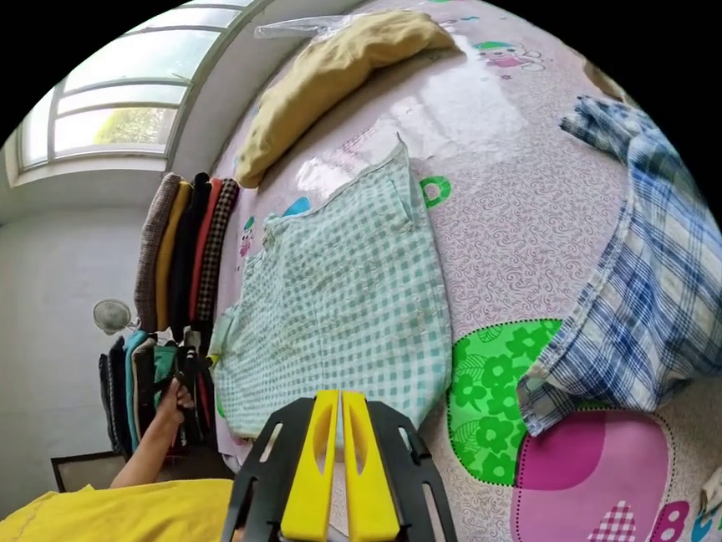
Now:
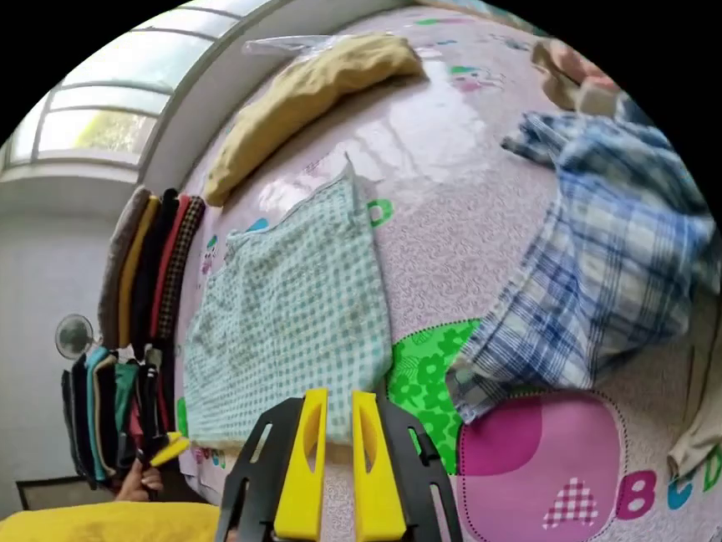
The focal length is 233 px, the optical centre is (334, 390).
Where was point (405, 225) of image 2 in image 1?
[467, 206]
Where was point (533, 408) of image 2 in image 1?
[597, 425]
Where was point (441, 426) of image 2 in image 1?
[504, 434]
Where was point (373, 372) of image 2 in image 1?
[432, 377]
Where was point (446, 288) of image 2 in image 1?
[516, 280]
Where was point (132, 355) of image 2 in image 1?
[171, 337]
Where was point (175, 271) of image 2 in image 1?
[212, 254]
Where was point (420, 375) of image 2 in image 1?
[486, 376]
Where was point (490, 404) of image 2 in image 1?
[558, 416]
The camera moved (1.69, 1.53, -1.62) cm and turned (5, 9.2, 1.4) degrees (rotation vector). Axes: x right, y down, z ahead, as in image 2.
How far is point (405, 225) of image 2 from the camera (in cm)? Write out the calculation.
Same point in image 1: (467, 206)
Lens distortion: too large to triangulate
Estimated depth ≈ 20.1 cm
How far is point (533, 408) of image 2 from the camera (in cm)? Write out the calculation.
Same point in image 1: (597, 425)
Lens distortion: too large to triangulate
Estimated depth ≈ 13.8 cm
